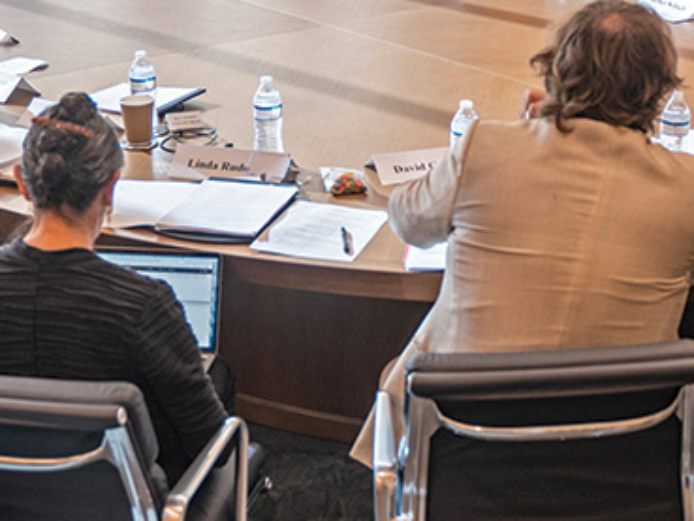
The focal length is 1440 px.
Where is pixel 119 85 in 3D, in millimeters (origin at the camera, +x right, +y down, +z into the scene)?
(-684, -529, 4336)

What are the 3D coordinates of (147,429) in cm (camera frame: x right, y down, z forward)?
(-31, 27, 233)

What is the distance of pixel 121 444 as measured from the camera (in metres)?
2.22

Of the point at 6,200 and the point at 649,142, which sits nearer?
the point at 649,142

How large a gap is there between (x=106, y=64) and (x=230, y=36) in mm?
533

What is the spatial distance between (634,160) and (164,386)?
0.90 metres

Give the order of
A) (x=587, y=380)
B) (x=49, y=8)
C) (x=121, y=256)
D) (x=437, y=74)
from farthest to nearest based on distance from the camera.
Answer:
1. (x=49, y=8)
2. (x=437, y=74)
3. (x=121, y=256)
4. (x=587, y=380)

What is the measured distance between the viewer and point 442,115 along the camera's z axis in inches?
159

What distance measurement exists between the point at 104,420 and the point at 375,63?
8.66ft

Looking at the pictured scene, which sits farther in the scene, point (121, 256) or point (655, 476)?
point (121, 256)

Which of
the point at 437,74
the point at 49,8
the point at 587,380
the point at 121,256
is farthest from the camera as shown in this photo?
the point at 49,8

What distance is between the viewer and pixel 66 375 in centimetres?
244

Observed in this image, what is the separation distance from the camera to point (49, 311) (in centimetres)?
241

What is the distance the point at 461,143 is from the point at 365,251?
62 cm

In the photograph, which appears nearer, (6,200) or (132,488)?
(132,488)

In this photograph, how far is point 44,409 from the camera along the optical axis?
2.16 meters

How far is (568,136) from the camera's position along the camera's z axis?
99.0 inches

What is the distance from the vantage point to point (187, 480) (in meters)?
2.42

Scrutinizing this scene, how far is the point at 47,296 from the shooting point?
94.6 inches

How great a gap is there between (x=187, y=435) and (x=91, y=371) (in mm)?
229

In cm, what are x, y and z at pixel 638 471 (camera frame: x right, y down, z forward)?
(48, 35, 239)

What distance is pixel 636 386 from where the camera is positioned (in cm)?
224

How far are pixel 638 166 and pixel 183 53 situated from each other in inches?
99.6
